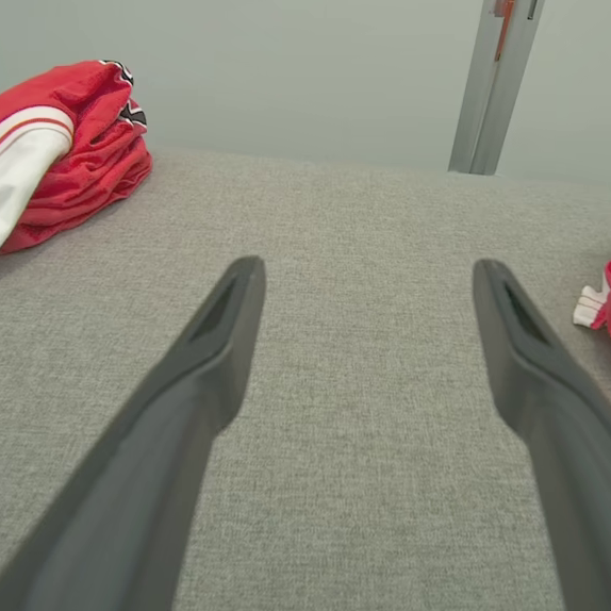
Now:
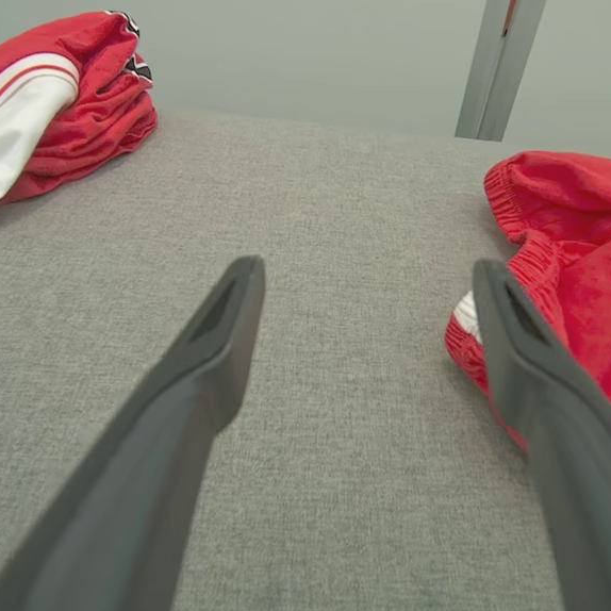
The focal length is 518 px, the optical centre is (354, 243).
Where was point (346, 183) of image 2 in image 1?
[338, 226]
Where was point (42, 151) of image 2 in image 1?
[35, 203]
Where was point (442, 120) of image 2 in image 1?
[434, 155]
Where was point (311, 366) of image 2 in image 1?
[301, 422]
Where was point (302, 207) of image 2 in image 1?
[294, 252]
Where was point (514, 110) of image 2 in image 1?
[507, 140]
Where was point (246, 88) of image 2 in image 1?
[241, 123]
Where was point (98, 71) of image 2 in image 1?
[92, 121]
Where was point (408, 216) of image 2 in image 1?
[399, 259]
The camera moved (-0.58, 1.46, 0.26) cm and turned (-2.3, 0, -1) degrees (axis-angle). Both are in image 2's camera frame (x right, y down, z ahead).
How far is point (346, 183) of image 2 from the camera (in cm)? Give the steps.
Match in image 1: (338, 226)
Lens distortion: small
Corrected for the turn = (338, 226) rotated by (2.3, 0, 1) degrees = (338, 205)
Disparity in y = 205 - 183 = 22 px
Pixels from centre = 205 - 243 = -38 px
Depth = (focal length × move down - pixels from centre × move ahead) / disparity = (518 × 1.46 - (-38) × 0.26) / 22 = (756.28 - (-9.88)) / 22 = 766.16 / 22 = 34.8 cm
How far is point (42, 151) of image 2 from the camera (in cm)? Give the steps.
Match in image 1: (35, 203)
Lens distortion: small
Corrected for the turn = (35, 203) rotated by (2.3, 0, 1) degrees = (35, 176)
Disparity in y = 176 - 151 = 25 px
Pixels from centre = 176 - 243 = -67 px
Depth = (focal length × move down - pixels from centre × move ahead) / disparity = (518 × 1.46 - (-67) × 0.26) / 25 = (756.28 - (-17.42)) / 25 = 773.7 / 25 = 30.9 cm
